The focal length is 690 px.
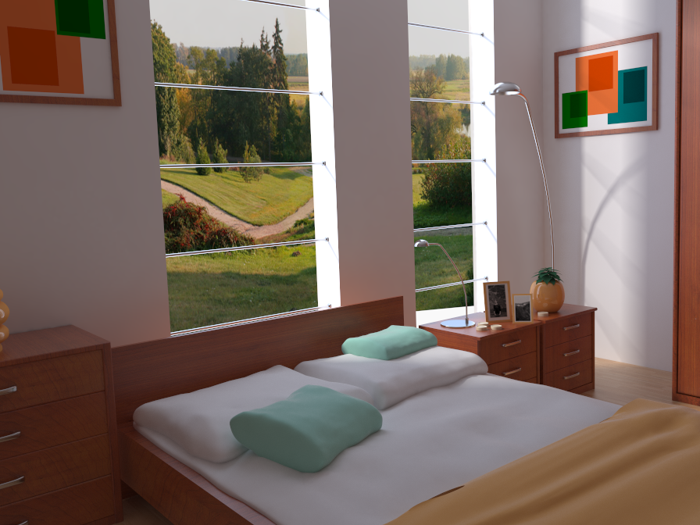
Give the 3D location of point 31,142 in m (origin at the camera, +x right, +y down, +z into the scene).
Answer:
(-1.14, -0.43, 2.47)

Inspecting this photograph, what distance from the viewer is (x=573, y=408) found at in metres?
2.40

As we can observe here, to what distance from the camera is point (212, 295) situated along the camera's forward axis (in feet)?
17.3

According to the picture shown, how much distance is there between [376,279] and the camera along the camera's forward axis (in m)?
3.55

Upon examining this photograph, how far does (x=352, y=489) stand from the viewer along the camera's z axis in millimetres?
1828

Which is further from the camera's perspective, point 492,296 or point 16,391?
point 492,296

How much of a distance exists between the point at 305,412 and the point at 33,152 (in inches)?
53.9

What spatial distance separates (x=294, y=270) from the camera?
220 inches

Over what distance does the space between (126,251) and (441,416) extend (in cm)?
136

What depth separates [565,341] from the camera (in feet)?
11.2

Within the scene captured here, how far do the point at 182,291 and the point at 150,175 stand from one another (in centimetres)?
248

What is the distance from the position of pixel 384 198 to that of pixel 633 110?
5.00ft

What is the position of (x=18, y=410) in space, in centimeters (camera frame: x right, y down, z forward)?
(-102, 46, 213)

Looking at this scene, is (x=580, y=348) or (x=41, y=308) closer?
(x=41, y=308)

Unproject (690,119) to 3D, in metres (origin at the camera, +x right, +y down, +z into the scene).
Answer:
(1.56, -0.66, 3.18)

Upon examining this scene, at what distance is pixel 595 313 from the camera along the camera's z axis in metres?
4.19

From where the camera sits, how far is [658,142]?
378 cm

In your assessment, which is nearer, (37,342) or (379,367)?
(37,342)

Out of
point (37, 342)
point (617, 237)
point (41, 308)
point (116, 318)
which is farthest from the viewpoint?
point (617, 237)

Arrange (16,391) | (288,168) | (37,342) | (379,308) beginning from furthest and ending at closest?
(288,168) → (379,308) → (37,342) → (16,391)

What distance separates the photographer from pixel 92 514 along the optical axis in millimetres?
2297

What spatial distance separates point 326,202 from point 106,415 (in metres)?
1.54

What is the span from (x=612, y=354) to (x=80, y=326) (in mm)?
3002
